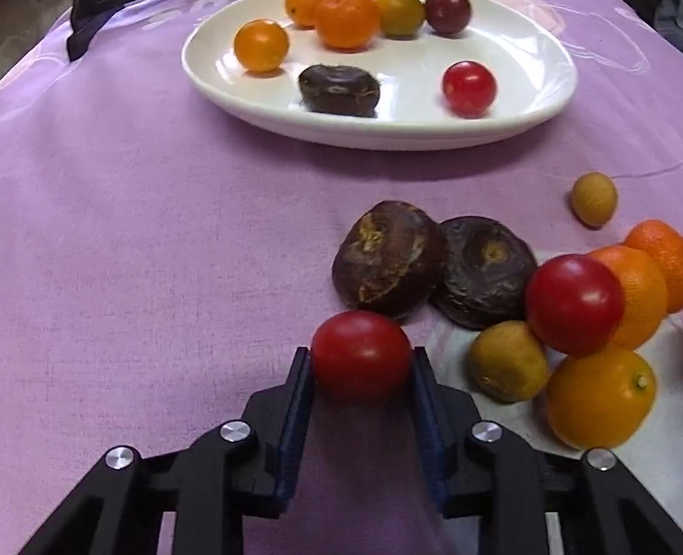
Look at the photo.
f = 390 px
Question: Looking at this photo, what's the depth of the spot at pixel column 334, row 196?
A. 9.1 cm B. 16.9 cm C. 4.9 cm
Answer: B

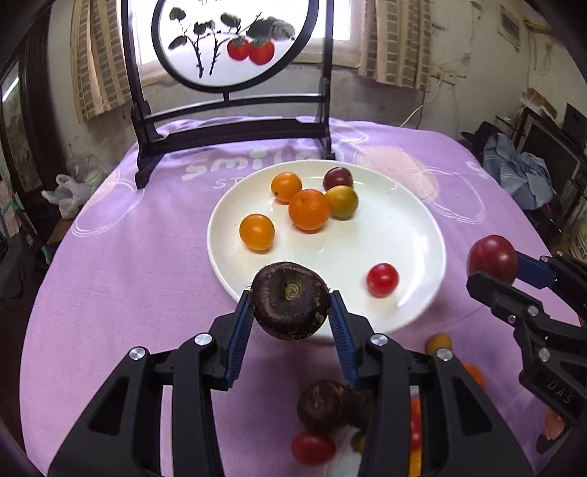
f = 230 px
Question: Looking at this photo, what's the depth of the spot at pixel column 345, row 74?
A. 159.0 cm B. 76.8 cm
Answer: B

